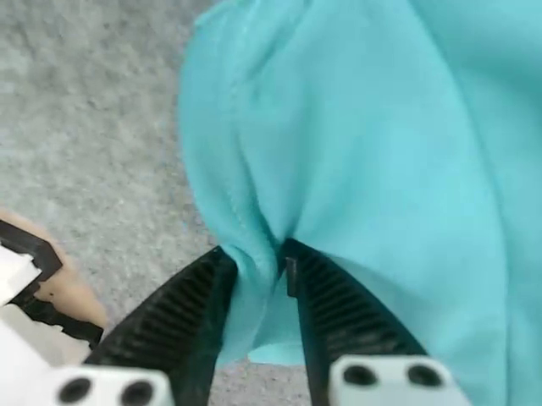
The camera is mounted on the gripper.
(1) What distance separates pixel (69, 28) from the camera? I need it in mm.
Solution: ~98 mm
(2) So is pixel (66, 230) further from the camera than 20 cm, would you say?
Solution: nope
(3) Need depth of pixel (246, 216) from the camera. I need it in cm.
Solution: ~11.3 cm
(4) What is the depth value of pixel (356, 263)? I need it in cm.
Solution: ~11.8 cm
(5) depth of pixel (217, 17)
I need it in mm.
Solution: ~87 mm
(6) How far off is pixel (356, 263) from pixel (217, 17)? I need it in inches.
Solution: ~3.1 in
